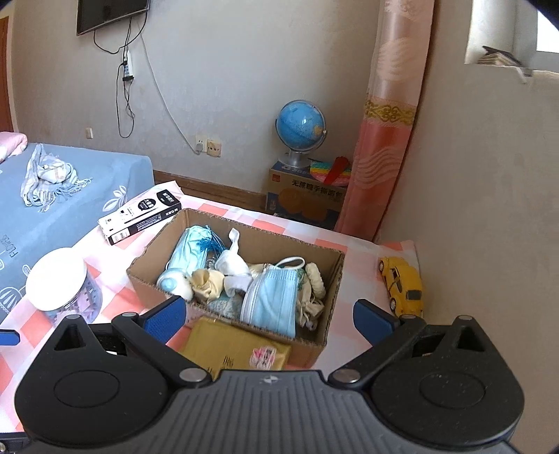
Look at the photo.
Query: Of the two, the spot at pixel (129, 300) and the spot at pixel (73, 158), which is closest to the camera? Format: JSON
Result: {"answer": "spot at pixel (129, 300)"}
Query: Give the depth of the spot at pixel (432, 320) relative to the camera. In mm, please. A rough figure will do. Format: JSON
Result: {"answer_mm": 297}
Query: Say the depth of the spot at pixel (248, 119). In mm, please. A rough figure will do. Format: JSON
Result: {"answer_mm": 1185}
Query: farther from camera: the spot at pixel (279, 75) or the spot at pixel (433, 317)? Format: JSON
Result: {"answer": "spot at pixel (279, 75)"}
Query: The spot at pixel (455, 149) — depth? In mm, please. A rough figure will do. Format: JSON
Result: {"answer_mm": 340}
